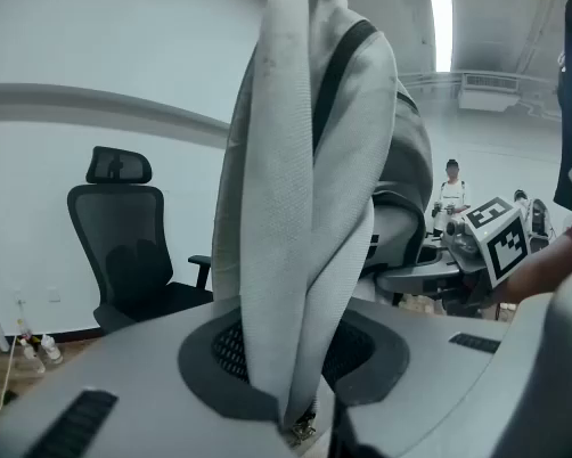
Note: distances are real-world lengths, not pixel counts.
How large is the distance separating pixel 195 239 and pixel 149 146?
0.66m

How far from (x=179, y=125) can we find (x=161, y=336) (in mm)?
1216

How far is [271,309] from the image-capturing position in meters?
0.07

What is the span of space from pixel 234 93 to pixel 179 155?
0.56 metres

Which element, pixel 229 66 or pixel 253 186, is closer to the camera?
pixel 253 186

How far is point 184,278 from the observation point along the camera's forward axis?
107.8cm

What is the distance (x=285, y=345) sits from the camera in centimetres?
7.7

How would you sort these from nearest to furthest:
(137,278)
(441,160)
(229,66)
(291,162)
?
(291,162)
(137,278)
(229,66)
(441,160)

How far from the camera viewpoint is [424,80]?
1722mm

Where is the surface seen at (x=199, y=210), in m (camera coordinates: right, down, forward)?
(-0.585, -0.119, 1.092)

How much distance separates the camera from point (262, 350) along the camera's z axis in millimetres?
76

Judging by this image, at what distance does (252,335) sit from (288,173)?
7.5 centimetres

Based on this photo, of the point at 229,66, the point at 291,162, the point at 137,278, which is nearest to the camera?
the point at 291,162

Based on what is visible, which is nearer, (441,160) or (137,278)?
(137,278)

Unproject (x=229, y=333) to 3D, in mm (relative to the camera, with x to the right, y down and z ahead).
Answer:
(-26, 49, 73)

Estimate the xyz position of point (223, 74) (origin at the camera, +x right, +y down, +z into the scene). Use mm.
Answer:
(-414, -1004, 827)

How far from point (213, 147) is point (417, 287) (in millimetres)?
1278

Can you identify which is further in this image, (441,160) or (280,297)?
(441,160)

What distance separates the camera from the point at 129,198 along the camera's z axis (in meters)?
0.65

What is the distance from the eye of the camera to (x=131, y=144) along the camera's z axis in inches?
26.93

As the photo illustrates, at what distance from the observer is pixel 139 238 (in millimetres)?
709

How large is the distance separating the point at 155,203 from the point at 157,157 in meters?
0.28

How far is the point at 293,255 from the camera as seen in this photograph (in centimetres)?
7.0
